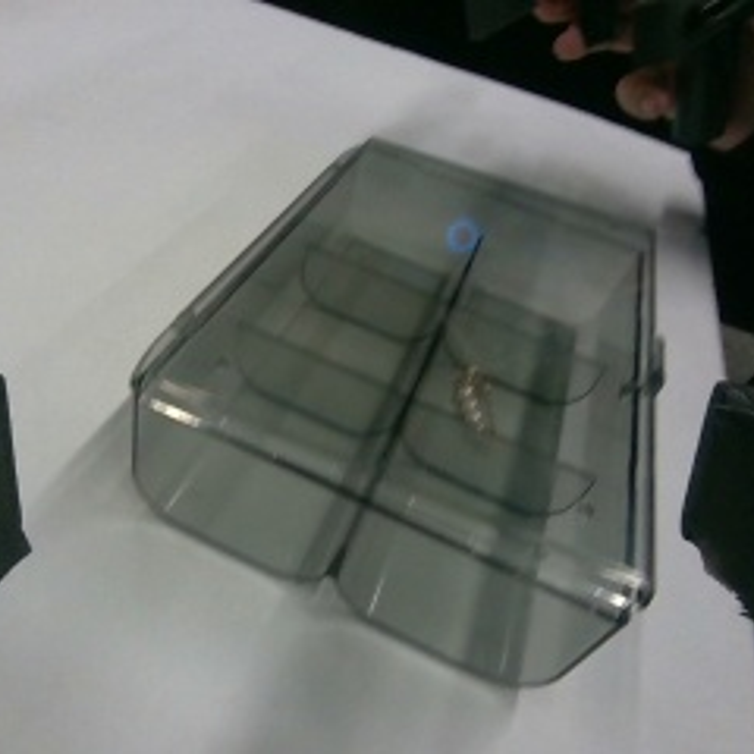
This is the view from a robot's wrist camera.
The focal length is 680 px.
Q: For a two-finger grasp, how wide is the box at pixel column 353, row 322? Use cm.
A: about 13.0 cm
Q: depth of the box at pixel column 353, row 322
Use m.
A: about 0.274 m
